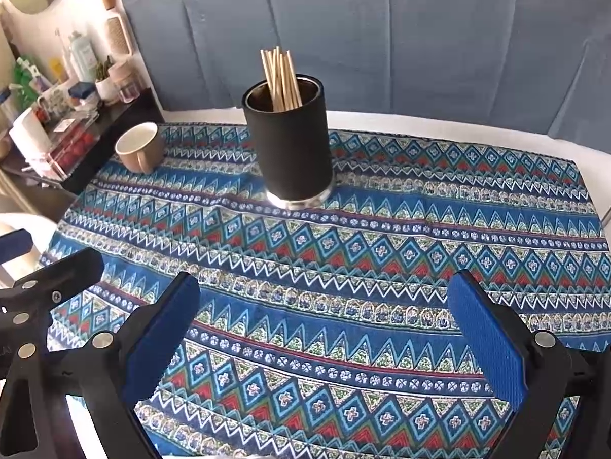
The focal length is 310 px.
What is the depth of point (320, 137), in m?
0.406
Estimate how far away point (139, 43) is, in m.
0.598
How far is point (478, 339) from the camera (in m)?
0.084
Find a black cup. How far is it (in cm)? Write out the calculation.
Pixel: (290, 141)
Endpoints: (254, 149), (327, 136)
Size in pixels = sqrt((327 - 254)**2 + (149 - 136)**2) = 74 px
True size ~ 9.8 cm
Distance from the camera = focal length * true size / size in pixels = 310 * 9.8 / 74 = 41.1 cm
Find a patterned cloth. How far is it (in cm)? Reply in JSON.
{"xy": [324, 354], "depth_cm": 30.7}
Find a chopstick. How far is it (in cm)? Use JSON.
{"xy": [279, 70], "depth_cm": 41.0}
